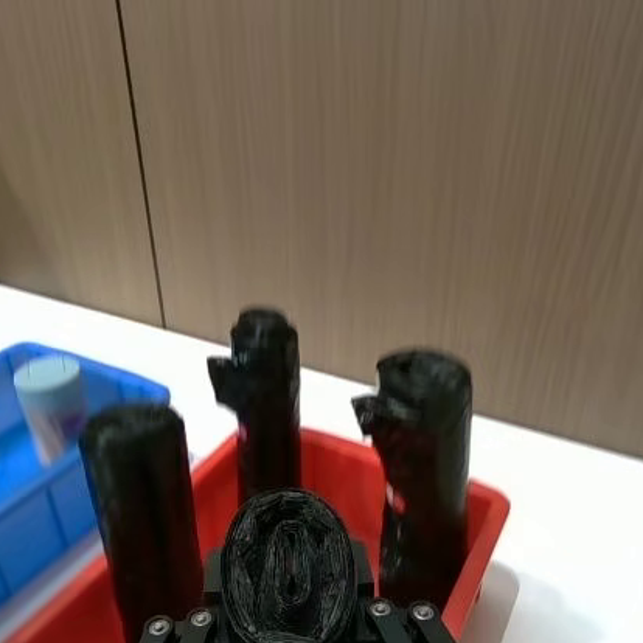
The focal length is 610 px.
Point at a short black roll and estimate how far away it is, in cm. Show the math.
Location: (135, 451)
Endpoints: (103, 537), (195, 516)
Span in the image = sqrt((195 - 103)^2 + (537 - 516)^2) = 94 px
Actual span: about 4.2 cm
Depth = focal length * actual span / span in the image = 610 * 4.2 / 94 = 27.3 cm
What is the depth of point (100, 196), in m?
0.68
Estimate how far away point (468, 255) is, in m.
0.49
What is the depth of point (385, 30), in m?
0.45
